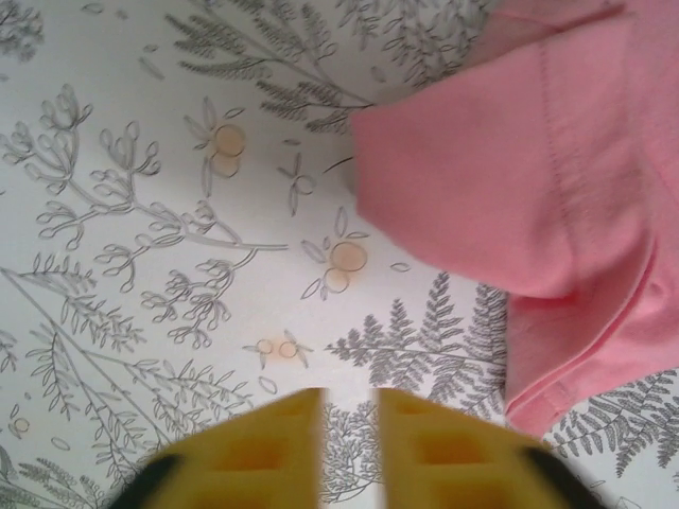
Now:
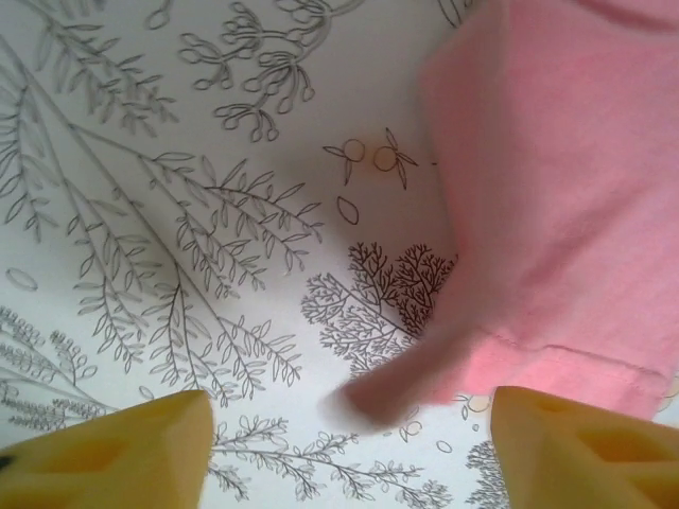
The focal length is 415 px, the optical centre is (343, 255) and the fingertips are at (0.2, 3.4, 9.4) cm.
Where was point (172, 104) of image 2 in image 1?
[141, 332]
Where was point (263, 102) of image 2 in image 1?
[198, 324]
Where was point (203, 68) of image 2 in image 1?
[157, 309]
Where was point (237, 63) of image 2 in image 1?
[178, 304]
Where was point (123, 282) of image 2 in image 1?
[123, 441]
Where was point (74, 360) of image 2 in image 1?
[96, 494]
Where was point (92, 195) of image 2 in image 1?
[99, 390]
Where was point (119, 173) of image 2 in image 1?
[114, 375]
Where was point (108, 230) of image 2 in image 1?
[110, 410]
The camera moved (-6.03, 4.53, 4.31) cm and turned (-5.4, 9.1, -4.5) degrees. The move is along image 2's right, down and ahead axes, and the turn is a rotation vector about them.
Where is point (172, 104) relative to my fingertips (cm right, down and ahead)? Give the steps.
In image 1: (141, 332)
Lens distortion: small
Without the rotation = (141, 332) rotated by (5.4, -9.1, 4.5) degrees = (50, 278)
Shift in y = 278 - 104 = 174 px
Pixels from centre = 278 - 255 = 23 px
Depth = (focal length · move down - pixels from centre · move ahead) / shift = (415 · 4.53 - 23 · 4.31) / 174 = (1879.95 - 99.13) / 174 = 1780.82 / 174 = 10.2 cm
Right of the camera = (x - centre x) · depth / focal length = (172 - 343) · 10.2 / 415 = -4.2 cm
Down from the camera = (y - centre y) · depth / focal length = (104 - 255) · 10.2 / 415 = -3.7 cm
Offset = (right, down, depth) - fingertips = (-4.2, -3.7, 10.2) - (0.2, 3.4, 9.4) = (-4.4, -7.1, 0.8) cm
Between the fingers? no
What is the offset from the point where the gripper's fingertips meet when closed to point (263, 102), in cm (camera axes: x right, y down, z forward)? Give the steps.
In image 1: (198, 324)
Lens distortion: small
Without the rotation = (198, 324) rotated by (5.4, -9.1, 4.5) degrees = (117, 273)
Shift in y = 273 - 102 = 171 px
Pixels from centre = 273 - 255 = 18 px
Depth = (focal length · move down - pixels from centre · move ahead) / shift = (415 · 4.53 - 18 · 4.31) / 171 = (1879.95 - 77.58) / 171 = 1802.37 / 171 = 10.5 cm
Right of the camera = (x - centre x) · depth / focal length = (263 - 343) · 10.5 / 415 = -2.0 cm
Down from the camera = (y - centre y) · depth / focal length = (102 - 255) · 10.5 / 415 = -3.9 cm
Offset = (right, down, depth) - fingertips = (-2.0, -3.9, 10.5) - (0.2, 3.4, 9.4) = (-2.2, -7.3, 1.1) cm
Between the fingers? no
